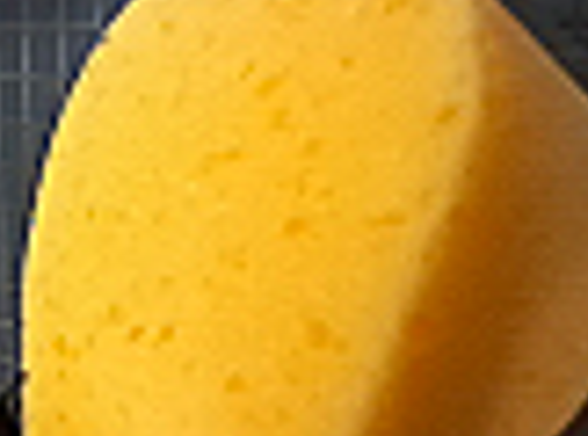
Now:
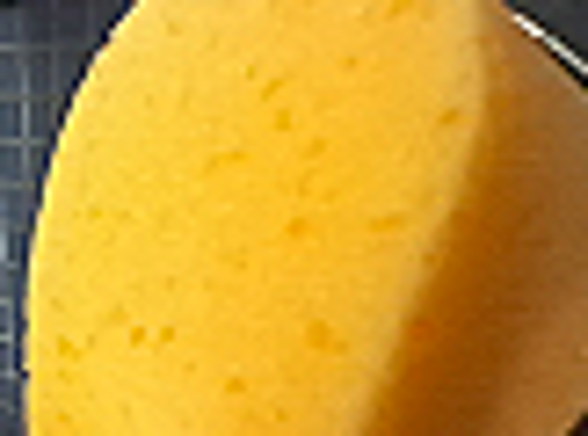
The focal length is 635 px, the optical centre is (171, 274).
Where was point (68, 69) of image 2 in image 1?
[39, 50]
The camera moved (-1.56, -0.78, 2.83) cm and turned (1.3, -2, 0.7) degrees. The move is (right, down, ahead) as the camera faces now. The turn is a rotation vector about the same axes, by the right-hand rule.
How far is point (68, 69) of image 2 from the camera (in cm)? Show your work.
In image 1: (39, 50)
Lens distortion: small
With the camera's turn undone = (39, 50) rotated by (-1.3, 2, -0.7) degrees = (60, 69)
Disparity in x = 60 - 68 = -8 px, too small to triangulate
Estimated depth ≈ 68.4 cm
